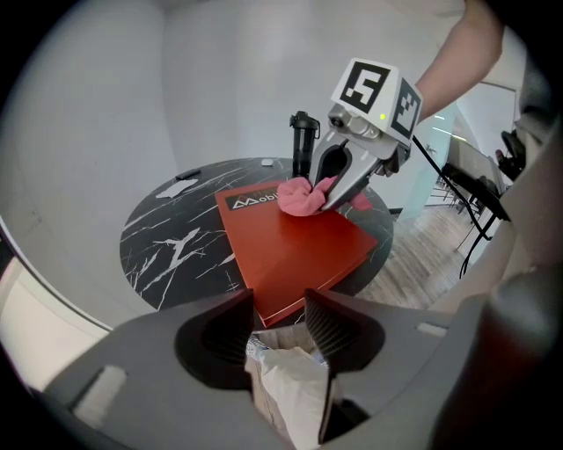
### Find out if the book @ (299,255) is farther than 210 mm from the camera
nope

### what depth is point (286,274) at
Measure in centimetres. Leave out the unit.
12.7

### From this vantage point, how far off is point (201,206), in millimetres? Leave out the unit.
286

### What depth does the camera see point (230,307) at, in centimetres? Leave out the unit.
6.5

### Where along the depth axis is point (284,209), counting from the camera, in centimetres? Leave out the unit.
17.8

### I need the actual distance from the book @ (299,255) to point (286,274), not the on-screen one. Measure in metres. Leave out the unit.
0.029

